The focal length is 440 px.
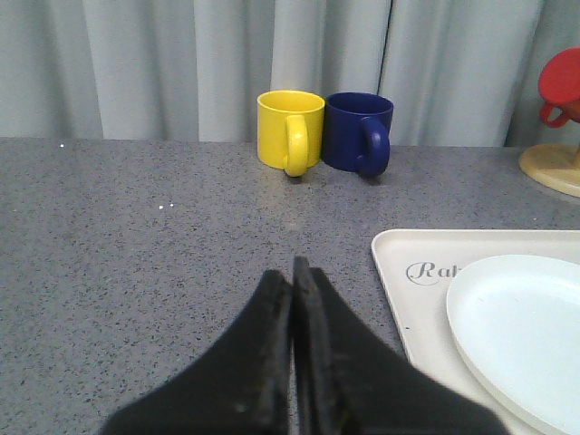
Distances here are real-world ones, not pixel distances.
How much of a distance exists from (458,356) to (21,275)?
36.8cm

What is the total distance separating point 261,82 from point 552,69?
366 mm

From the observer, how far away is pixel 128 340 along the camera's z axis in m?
0.333

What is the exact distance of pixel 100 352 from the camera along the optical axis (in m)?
0.323

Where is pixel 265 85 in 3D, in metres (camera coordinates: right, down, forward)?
(-0.036, -0.161, 0.642)

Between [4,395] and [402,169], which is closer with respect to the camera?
[4,395]

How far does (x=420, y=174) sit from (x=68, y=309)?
1.443ft

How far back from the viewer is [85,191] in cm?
51.9

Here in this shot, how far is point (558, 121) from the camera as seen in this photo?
0.549 m

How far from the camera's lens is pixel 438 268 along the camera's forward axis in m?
0.419

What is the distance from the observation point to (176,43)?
61.7 cm

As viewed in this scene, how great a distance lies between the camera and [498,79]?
2.055ft

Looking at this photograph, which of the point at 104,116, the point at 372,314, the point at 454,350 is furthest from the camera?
the point at 104,116

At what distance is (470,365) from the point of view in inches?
12.53

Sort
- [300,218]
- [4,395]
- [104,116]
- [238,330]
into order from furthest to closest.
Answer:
[104,116] > [300,218] > [4,395] > [238,330]

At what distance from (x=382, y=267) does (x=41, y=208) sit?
1.199 ft

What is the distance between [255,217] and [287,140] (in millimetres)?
110

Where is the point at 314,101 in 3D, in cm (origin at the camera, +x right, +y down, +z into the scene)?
(3.3, -13.1, 60.2)

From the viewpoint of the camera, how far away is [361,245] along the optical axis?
449 mm

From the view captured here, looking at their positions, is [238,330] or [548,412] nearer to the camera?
[238,330]

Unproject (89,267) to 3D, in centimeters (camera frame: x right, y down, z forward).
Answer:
(-18.1, 6.3, 40.2)

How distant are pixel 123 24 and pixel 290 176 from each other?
29.0cm

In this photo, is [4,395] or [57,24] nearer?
[4,395]
